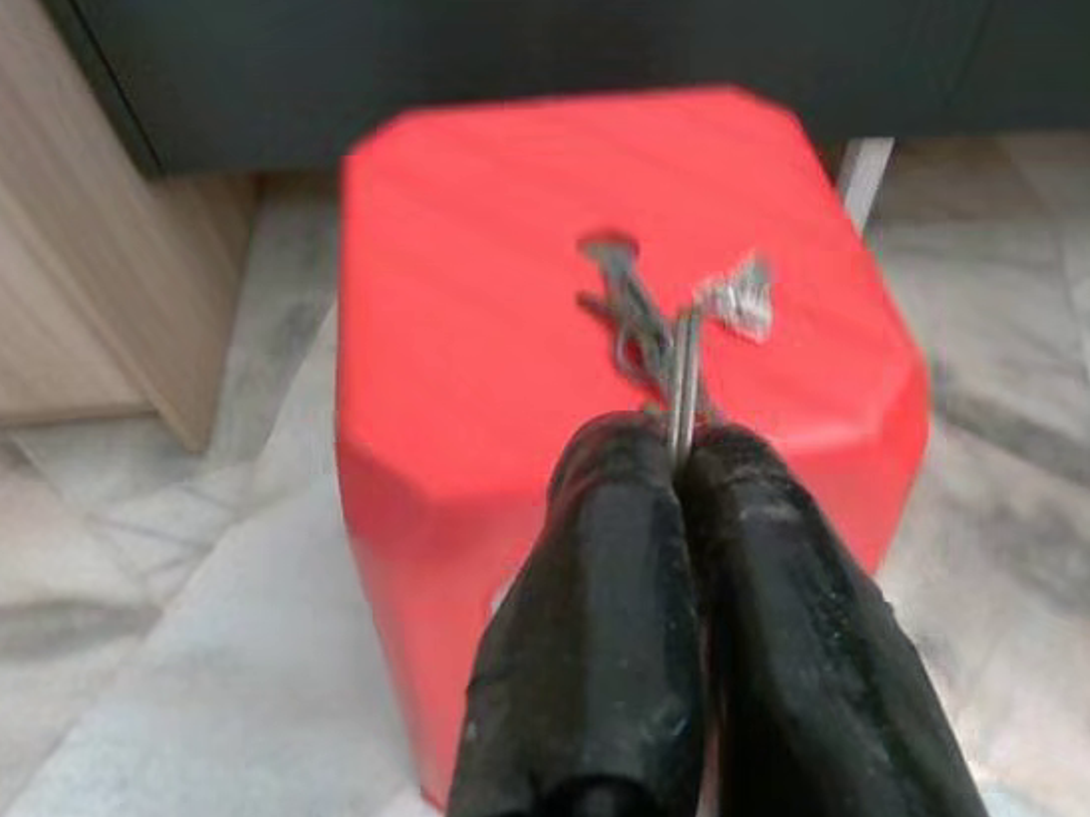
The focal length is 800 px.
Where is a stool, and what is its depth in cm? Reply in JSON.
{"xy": [475, 363], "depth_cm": 33.9}
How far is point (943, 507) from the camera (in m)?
0.844
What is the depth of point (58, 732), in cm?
68.5
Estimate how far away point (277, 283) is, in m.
0.993
